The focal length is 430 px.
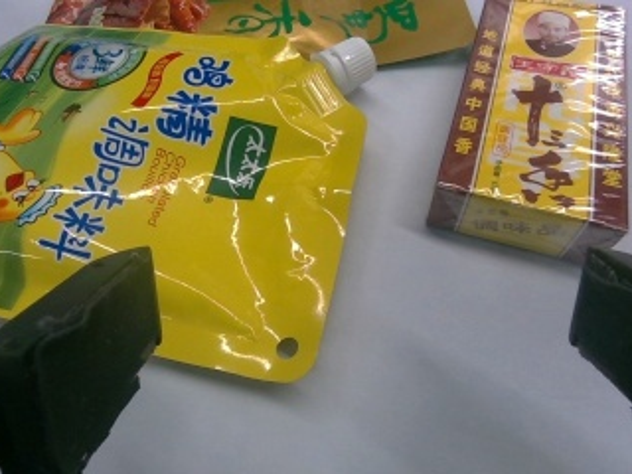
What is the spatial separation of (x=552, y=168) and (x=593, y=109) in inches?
1.38

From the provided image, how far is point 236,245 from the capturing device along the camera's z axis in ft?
0.487

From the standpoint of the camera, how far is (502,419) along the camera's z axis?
4.88 inches

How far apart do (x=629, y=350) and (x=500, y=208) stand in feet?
0.228

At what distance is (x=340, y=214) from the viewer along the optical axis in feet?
0.500

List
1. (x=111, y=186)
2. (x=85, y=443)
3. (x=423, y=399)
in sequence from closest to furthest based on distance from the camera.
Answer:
(x=85, y=443) → (x=423, y=399) → (x=111, y=186)

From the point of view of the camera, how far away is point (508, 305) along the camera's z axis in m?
0.141

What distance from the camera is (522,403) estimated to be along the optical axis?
0.413ft

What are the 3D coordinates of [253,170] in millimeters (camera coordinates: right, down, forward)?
(-23, -25, 163)

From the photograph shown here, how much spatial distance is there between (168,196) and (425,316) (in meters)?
0.101

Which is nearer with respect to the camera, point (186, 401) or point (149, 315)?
point (149, 315)

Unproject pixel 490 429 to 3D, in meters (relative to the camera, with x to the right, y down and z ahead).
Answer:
(0.051, 0.056, 0.123)

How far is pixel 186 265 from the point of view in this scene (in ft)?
0.475

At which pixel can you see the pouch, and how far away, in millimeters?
[155,178], 162 millimeters

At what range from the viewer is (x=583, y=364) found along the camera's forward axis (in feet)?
0.428

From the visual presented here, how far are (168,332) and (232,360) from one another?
2.3 cm

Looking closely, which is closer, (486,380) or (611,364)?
(611,364)

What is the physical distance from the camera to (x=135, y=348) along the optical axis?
77 millimetres
